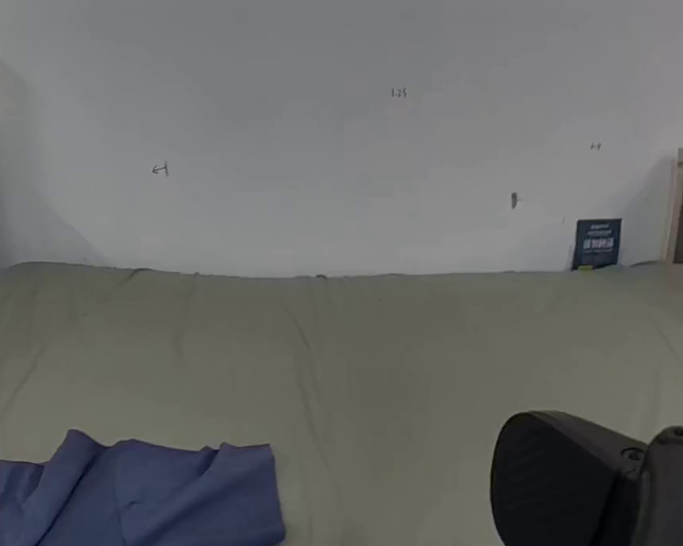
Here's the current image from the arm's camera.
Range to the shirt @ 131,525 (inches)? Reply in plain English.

Relative to the camera, the shirt @ 131,525 sits at a depth of 15.5 inches.

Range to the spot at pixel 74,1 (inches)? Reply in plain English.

Relative to the camera, the spot at pixel 74,1 sits at a depth of 37.2 inches.

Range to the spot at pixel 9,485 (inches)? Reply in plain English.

Relative to the camera, the spot at pixel 9,485 sits at a depth of 15.1 inches.

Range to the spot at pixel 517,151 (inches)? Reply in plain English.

Relative to the camera, the spot at pixel 517,151 sits at a depth of 46.4 inches.

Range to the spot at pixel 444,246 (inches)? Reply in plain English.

Relative to the camera, the spot at pixel 444,246 sits at a depth of 49.2 inches.

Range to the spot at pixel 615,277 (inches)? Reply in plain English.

Relative to the camera, the spot at pixel 615,277 sits at a depth of 43.9 inches.

